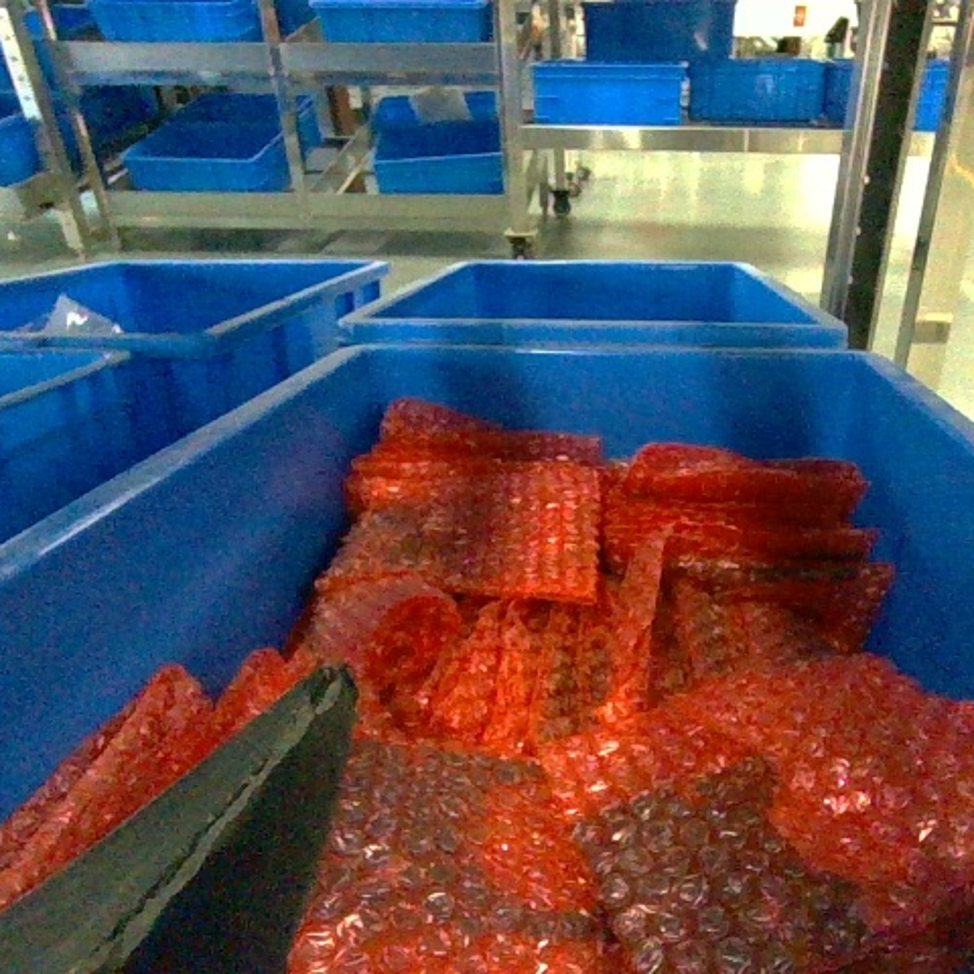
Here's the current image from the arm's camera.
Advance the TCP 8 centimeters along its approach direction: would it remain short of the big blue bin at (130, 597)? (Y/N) Y
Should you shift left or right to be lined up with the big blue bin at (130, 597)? Should be left.
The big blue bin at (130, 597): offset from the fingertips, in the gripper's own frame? Move 17.7 centimeters to the left, 10.0 centimeters down and 15.0 centimeters forward.
